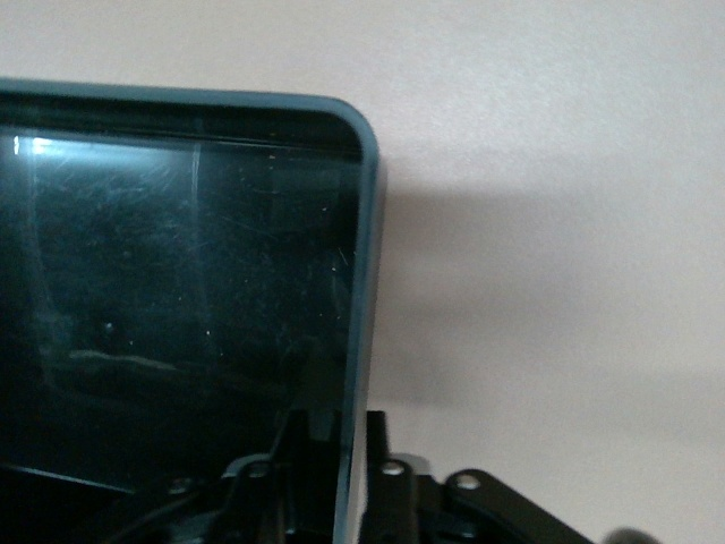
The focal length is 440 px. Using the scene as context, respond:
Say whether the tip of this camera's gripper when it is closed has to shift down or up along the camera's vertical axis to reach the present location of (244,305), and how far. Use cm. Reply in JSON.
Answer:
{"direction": "up", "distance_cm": 4.3}

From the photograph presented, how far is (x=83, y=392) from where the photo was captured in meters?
0.255

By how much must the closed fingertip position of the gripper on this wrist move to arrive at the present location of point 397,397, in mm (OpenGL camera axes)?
(28, -7, -73)

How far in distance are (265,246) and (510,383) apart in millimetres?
142

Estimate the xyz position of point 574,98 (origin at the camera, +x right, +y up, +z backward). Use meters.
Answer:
(0.091, 0.076, -0.188)

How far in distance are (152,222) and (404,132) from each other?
0.444 ft

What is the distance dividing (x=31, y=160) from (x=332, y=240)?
0.164 metres

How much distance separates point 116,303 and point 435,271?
0.173 meters

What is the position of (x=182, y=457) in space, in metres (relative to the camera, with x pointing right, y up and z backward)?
(-0.106, -0.106, -0.252)

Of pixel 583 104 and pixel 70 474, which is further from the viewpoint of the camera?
pixel 70 474

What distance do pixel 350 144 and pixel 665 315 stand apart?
16.5 cm

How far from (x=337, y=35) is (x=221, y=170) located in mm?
82

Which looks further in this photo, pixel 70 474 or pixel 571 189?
pixel 70 474

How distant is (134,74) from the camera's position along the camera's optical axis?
0.716ft

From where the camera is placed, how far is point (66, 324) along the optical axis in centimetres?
24.8

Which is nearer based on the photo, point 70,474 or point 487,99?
point 487,99

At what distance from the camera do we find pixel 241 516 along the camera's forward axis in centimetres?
9.2

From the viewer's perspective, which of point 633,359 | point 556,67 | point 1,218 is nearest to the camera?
point 556,67

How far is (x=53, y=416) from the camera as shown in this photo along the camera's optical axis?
26.3cm

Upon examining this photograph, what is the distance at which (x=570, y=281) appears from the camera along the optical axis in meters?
0.207

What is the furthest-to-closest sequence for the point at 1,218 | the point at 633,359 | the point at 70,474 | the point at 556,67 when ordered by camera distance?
1. the point at 70,474
2. the point at 1,218
3. the point at 633,359
4. the point at 556,67

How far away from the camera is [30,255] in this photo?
241 mm

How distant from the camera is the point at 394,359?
23.2 centimetres

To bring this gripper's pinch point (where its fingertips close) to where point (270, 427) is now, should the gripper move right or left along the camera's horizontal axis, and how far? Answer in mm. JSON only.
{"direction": "left", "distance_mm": 41}

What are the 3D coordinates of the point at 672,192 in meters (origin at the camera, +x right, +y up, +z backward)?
(0.134, 0.036, -0.190)

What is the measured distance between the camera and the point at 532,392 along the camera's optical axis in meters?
0.223

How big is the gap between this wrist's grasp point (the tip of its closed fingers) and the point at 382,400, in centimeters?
7.8
